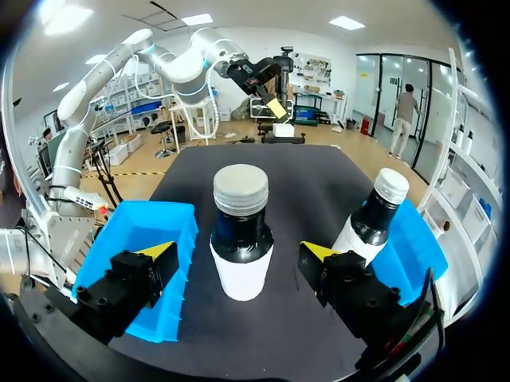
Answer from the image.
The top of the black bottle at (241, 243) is 0.201 meters above the tabletop.
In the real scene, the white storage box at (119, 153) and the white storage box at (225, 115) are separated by 2.606 meters, point to point.
